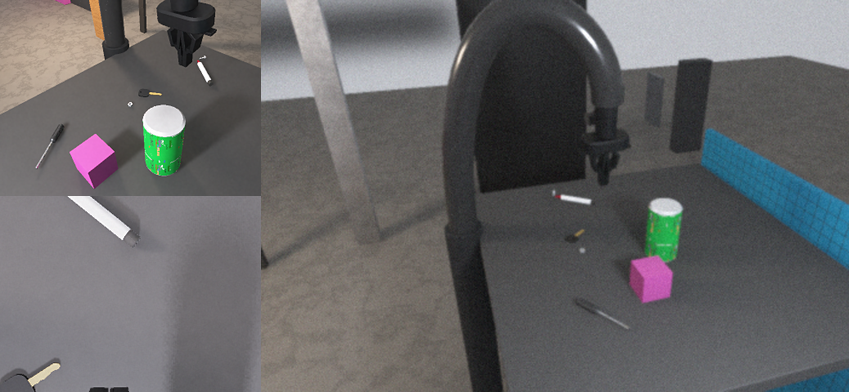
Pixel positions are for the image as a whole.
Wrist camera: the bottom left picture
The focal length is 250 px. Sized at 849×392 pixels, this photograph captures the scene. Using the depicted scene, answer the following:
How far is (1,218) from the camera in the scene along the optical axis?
0.741ft

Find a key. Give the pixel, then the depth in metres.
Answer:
[22,387], 0.233 metres

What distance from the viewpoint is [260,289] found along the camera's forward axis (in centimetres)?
23.7

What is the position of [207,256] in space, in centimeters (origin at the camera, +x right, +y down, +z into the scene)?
(7.1, -3.5, 23.3)

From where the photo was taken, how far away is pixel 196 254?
9.17 inches

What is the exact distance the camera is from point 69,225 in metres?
0.23

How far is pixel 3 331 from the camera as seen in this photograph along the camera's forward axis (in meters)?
0.23

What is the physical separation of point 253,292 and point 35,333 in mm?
205

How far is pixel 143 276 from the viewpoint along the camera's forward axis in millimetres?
233

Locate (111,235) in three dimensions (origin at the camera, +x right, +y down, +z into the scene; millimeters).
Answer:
(-17, -53, 230)

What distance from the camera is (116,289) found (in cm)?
23.3

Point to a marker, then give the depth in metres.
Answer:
(88,203), 0.216 metres

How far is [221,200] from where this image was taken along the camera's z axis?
23.0 centimetres
